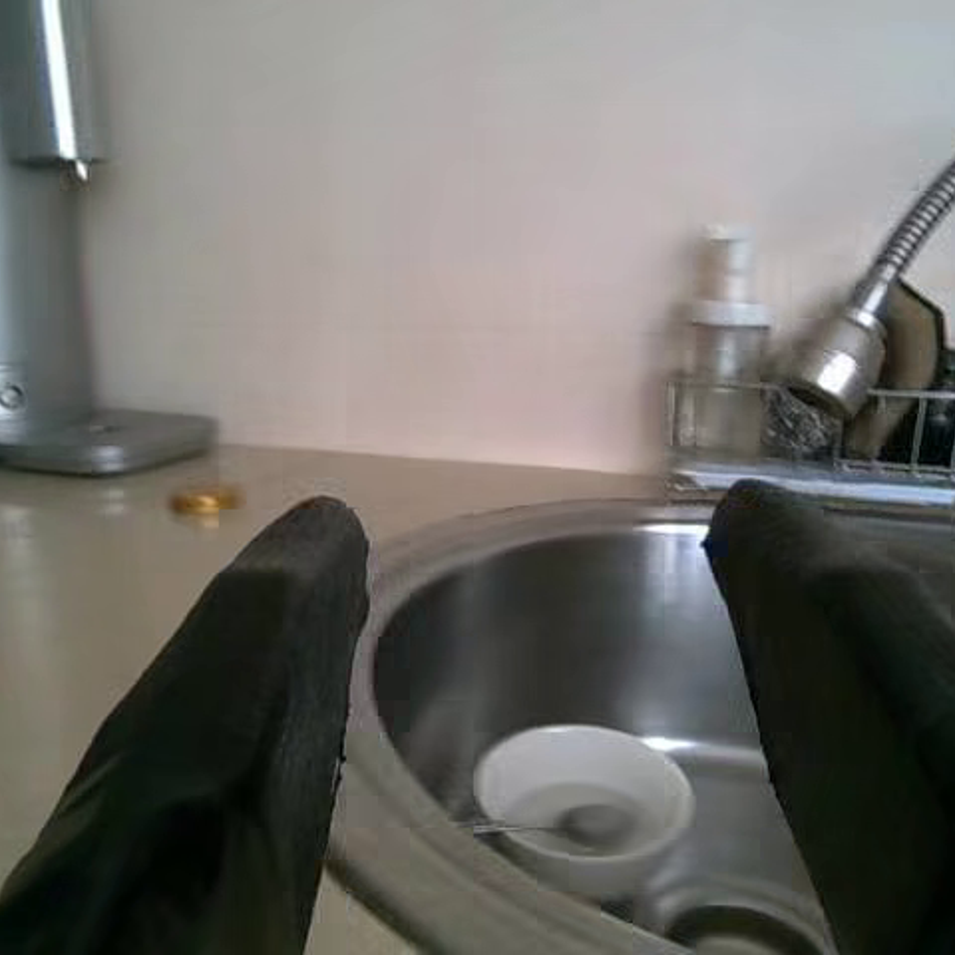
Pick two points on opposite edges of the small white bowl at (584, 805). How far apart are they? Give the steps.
Actual size ≈ 10.5 cm
Edges: (494, 748), (664, 855)
Apparent size = sqrt((664 - 494)^2 + (855 - 748)^2) = 201 px
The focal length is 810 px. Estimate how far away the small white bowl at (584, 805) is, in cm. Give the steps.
Depth = focal length * actual size / apparent size = 810 * 10.5 / 201 = 42.3 cm
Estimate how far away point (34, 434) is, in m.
0.654
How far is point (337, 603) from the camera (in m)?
0.084
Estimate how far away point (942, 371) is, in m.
0.473
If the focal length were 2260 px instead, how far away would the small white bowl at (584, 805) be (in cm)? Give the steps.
Depth = focal length * actual size / apparent size = 2260 * 10.5 / 201 = 118.1 cm
